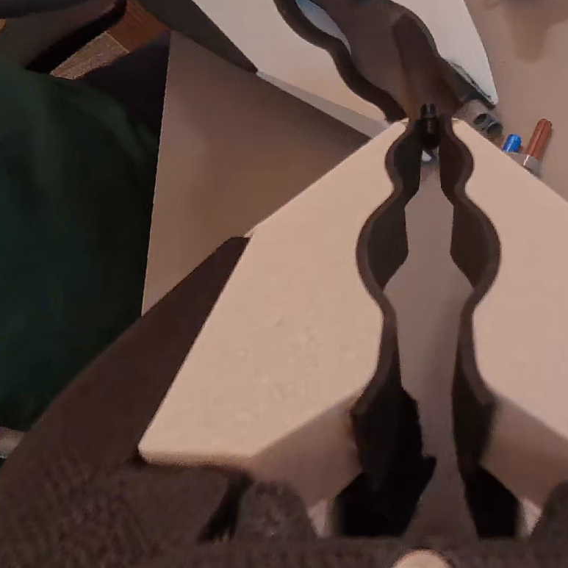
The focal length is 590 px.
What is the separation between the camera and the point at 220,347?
0.082 meters

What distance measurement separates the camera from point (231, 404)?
0.075 meters

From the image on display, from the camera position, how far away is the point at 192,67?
1.013ft

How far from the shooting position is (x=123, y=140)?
297 mm

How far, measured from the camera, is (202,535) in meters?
0.065

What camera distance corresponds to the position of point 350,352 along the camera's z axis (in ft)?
0.255

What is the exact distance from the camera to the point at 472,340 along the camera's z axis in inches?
2.98
